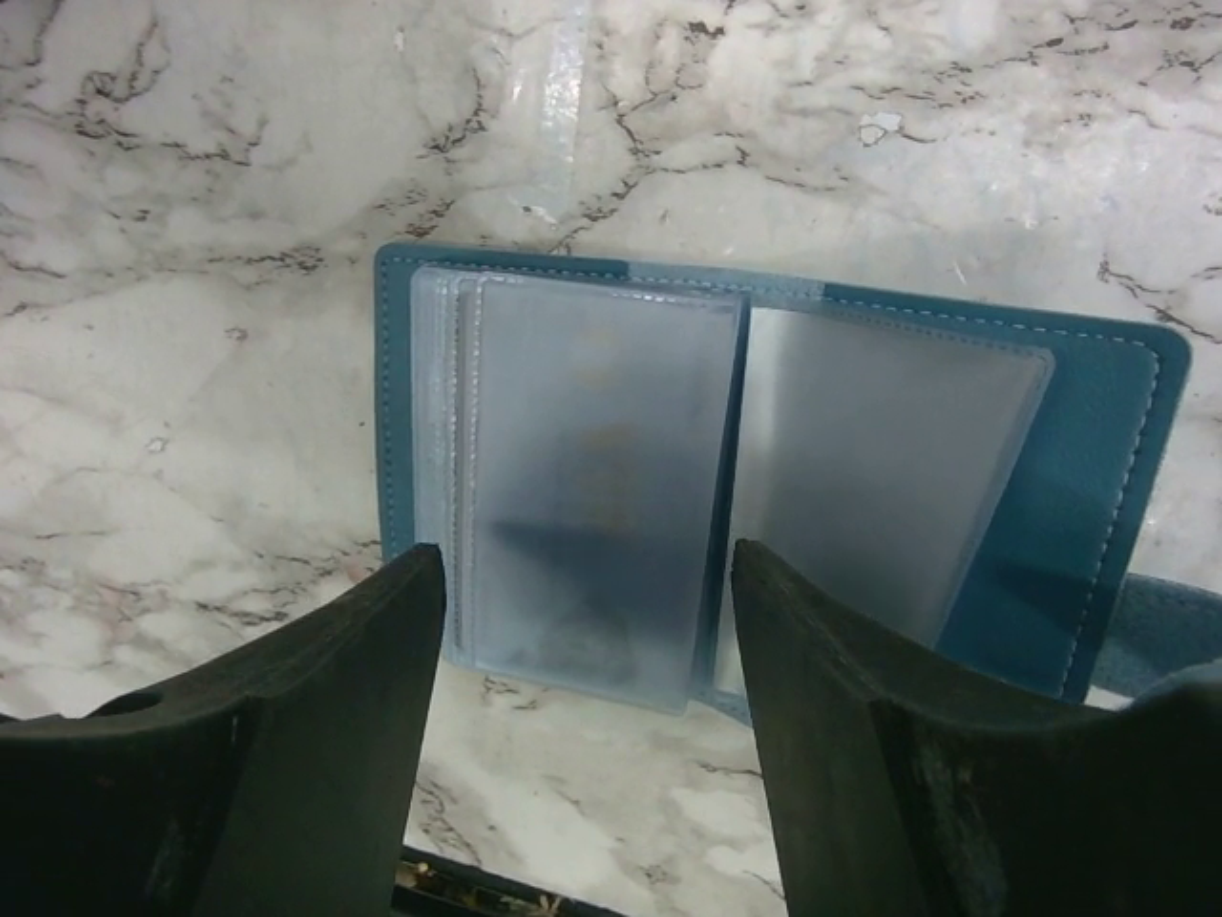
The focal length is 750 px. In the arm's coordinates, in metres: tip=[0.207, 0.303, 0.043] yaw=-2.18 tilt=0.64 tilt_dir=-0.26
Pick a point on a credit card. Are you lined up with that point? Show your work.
Credit card: at (583, 495)
Where the gripper would land if lowered vertically: (602, 537)
Error right in the image ≈ -0.004 m
Error up in the image ≈ 0.009 m
Image right, in the arm's axes = (cos(yaw), sin(yaw)) = (cos(-2.18), sin(-2.18)) = (-0.572, -0.820)
Image up, in the arm's axes = (-sin(yaw), cos(yaw)) = (0.820, -0.572)
Move = error right · image right + error up · image up = -0.004 · (-0.572, -0.820) + 0.009 · (0.820, -0.572) = (0.010, -0.002) m
New position = tip + move = (0.207, 0.303) + (0.010, -0.002) = (0.217, 0.301) m
Length of the move = √(0.010² + (-0.002)²) = 0.010 m
Lined up (within 0.02 m)? 0.010 < 0.02, so yes
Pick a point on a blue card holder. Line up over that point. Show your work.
Blue card holder: at (1110, 440)
Where the gripper would land if lowered vertically: (602, 537)
Error right in the image ≈ 0.098 m
Error up in the image ≈ 0.023 m
Image right, in the arm's axes = (cos(yaw), sin(yaw)) = (cos(-2.18), sin(-2.18)) = (-0.572, -0.820)
Image up, in the arm's axes = (-sin(yaw), cos(yaw)) = (0.820, -0.572)
Move = error right · image right + error up · image up = 0.098 · (-0.572, -0.820) + 0.023 · (0.820, -0.572) = (-0.037, -0.094) m
New position = tip + move = (0.207, 0.303) + (-0.037, -0.094) = (0.170, 0.209) m
Length of the move = √((-0.037)² + (-0.094)²) = 0.101 m
Lined up already (within 0.02 m)? 0.101 ≥ 0.02, so no
